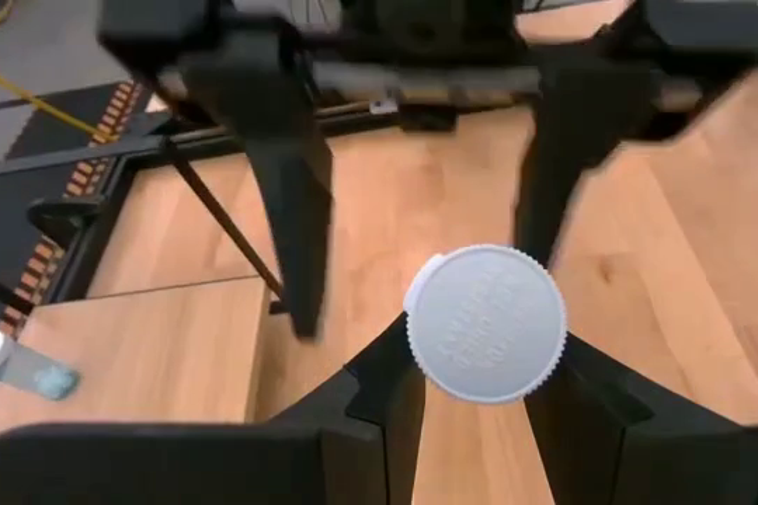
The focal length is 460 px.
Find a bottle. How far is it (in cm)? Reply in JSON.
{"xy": [11, 364], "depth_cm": 27.7}
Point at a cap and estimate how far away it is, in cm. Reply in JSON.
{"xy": [483, 300], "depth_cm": 6.8}
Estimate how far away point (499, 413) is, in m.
0.307
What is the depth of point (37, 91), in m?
2.321
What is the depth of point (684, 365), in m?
0.307
